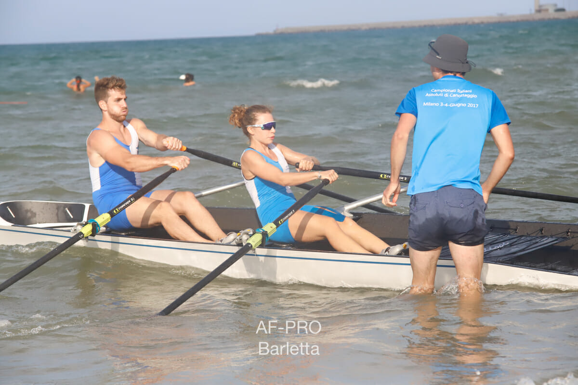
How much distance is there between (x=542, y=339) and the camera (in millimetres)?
6984

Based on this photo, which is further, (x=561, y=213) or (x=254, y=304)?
(x=561, y=213)

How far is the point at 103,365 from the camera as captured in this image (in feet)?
23.2

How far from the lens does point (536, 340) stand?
22.9ft

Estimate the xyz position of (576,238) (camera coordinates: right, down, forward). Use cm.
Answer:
(252, 41, 997)

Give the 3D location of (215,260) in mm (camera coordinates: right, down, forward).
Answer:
(-683, 625, 10523)

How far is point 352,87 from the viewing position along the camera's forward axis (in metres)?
47.2

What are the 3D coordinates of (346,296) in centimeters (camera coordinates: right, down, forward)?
(48, 86, 945)

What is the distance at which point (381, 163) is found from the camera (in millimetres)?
20562

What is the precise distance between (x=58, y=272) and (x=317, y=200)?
5.71 meters

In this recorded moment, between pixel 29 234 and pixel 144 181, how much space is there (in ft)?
24.5

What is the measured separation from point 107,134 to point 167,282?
1.51 m

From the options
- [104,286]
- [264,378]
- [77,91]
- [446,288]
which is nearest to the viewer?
[264,378]

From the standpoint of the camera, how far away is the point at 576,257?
9883 mm

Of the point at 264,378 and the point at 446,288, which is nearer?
the point at 264,378

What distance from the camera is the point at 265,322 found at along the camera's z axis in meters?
8.50

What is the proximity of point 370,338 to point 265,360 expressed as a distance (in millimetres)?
804

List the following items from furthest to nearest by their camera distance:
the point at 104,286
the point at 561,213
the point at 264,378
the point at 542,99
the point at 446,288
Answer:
the point at 542,99, the point at 561,213, the point at 104,286, the point at 446,288, the point at 264,378

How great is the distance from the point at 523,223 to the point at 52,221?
5866 mm

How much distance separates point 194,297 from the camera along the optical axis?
984 cm

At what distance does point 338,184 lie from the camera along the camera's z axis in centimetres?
1831

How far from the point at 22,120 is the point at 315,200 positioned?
19288 millimetres
